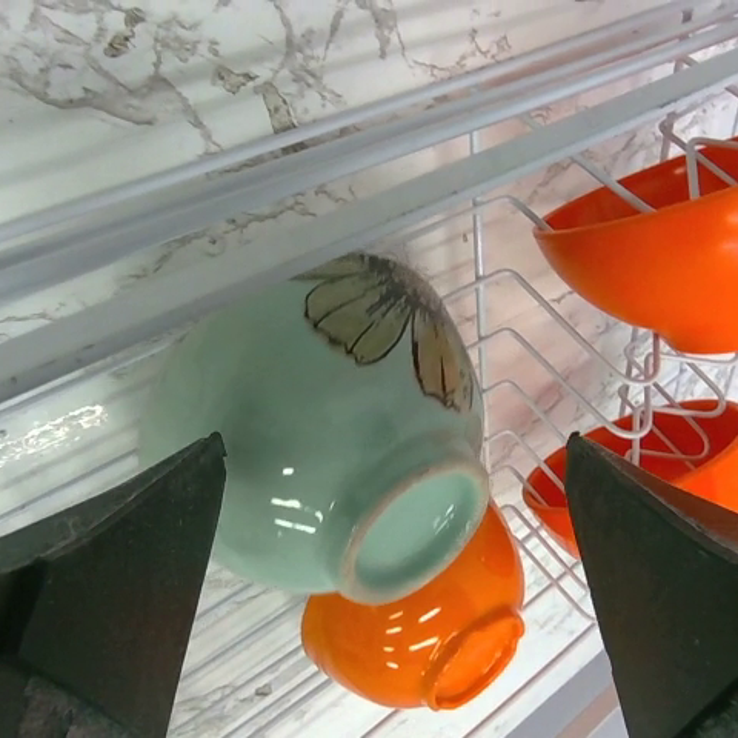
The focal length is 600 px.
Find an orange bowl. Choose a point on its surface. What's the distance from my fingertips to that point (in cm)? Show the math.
Where the fingertips would meet: pixel (392, 454), depth ≈ 14.9 cm
Orange bowl: pixel (431, 646), depth ≈ 24.5 cm
Forward = object depth - fingertip depth = 24.5 - 14.9 = 9.6 cm
Right of the fingertips ≈ 1.5 cm
Down from the fingertips ≈ 9.2 cm
Total distance = sqrt(forward^2 + right^2 + down^2) = sqrt(9.6^2 + 1.5^2 + 9.2^2) = 13.4 cm
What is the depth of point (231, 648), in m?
0.284
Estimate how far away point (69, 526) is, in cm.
9.2
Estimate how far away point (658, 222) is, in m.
0.159
